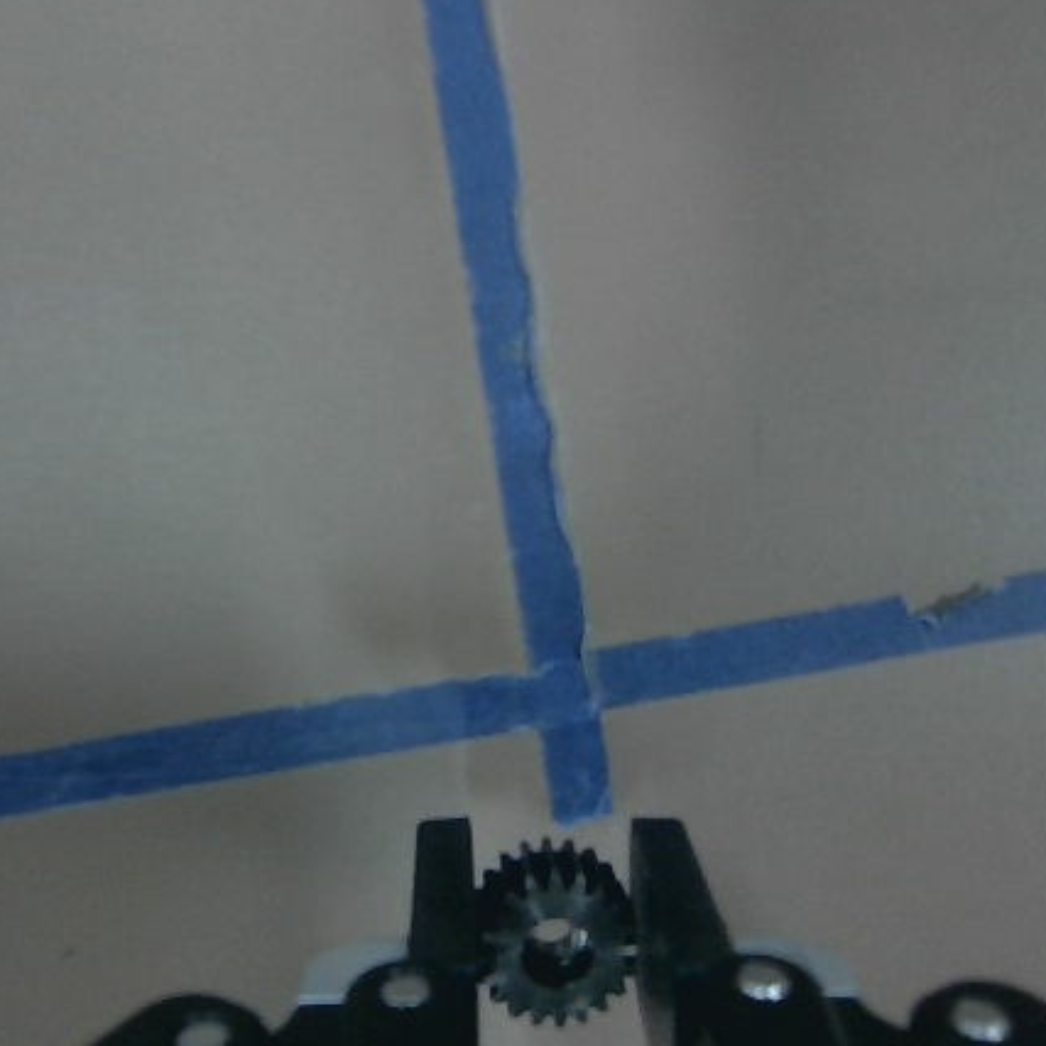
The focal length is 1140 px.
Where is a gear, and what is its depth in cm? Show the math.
Position in the image: (557, 917)
Edges: (545, 841), (570, 1016)
Size in pixels = sqrt((570 - 545)**2 + (1016 - 841)**2) = 177 px
Physical size ~ 2.1 cm
Distance = focal length * physical size / size in pixels = 1140 * 2.1 / 177 = 13.5 cm
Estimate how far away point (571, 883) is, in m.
0.139
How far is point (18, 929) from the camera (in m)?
0.177
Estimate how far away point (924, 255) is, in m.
0.169
